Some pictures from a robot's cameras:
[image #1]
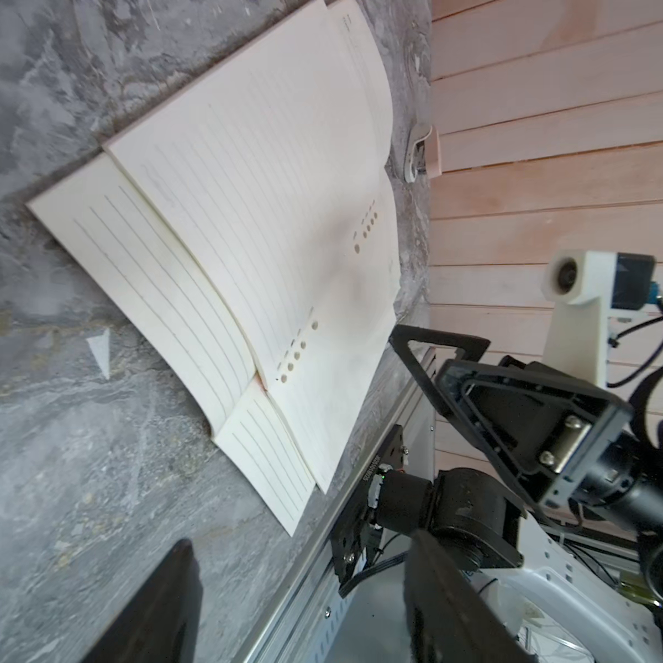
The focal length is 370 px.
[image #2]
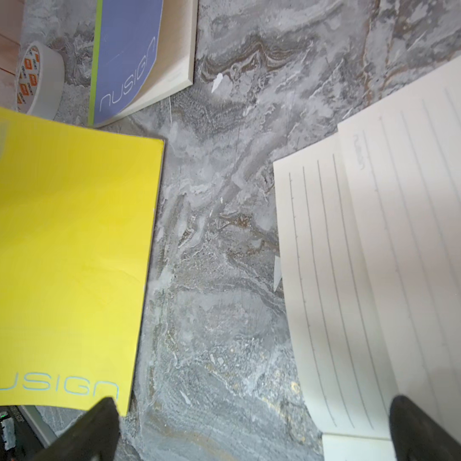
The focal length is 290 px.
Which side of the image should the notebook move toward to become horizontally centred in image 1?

right

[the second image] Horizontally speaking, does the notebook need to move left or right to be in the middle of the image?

right

